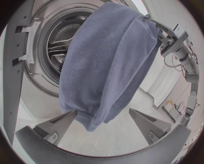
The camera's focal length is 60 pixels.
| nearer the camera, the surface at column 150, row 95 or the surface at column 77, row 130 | The surface at column 77, row 130. |
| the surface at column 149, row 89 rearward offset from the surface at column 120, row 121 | 1352 millimeters. |
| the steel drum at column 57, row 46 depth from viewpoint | 295 millimeters. |
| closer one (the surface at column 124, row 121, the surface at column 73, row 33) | The surface at column 73, row 33. |
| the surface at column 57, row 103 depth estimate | 227 millimeters. |
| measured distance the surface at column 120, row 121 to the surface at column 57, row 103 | 593 millimeters. |
